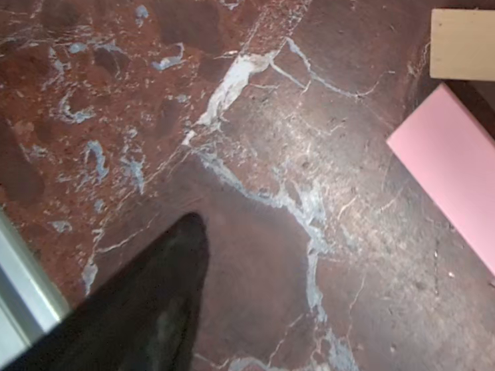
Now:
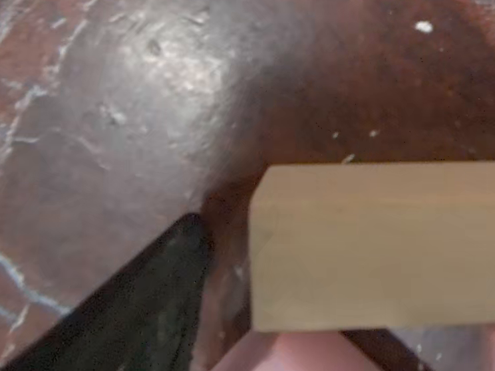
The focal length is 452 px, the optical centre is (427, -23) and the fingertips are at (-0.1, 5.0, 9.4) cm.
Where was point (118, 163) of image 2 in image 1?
[361, 6]
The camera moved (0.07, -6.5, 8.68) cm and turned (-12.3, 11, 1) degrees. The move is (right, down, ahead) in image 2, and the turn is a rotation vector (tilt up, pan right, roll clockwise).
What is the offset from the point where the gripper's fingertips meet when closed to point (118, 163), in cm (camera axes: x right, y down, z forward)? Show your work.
Match in image 1: (361, 6)
Lens distortion: small
Corrected for the turn = (361, 6) rotated by (12.3, -11, -1) degrees = (267, -91)
Parallax in y = -91 - 163 = -254 px
Pixels from centre = -91 - (-23) = -68 px
Depth = (focal length × move down - pixels from centre × move ahead) / parallax = (452 × (-6.5) - (-68) × 8.68) / (-254) = (-2938 - (-590.24)) / (-254) = -2347.76 / (-254) = 9.2 cm
Right of the camera ≈ -6.3 cm
Down from the camera ≈ 3.6 cm
Offset = (right, down, depth) - fingertips = (-6.3, 3.6, 9.2) - (-0.1, 5.0, 9.4) = (-6.2, -1.4, -0.2) cm
Would the fingertips close on that exact spot? no
